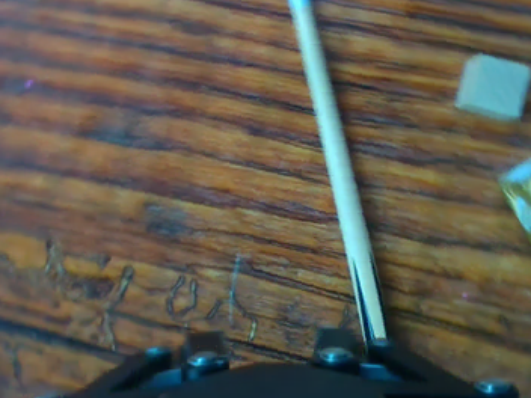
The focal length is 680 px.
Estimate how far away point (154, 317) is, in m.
0.424
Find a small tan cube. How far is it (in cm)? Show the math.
Location: (494, 85)
Opposite edges: (462, 79), (525, 95)
Size in pixels = sqrt((525 - 462)^2 + (95 - 79)^2) = 65 px
Actual size: about 3.6 cm
Depth = focal length * actual size / size in pixels = 680 * 3.6 / 65 = 37.7 cm
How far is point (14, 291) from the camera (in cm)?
42.5
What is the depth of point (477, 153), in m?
0.423
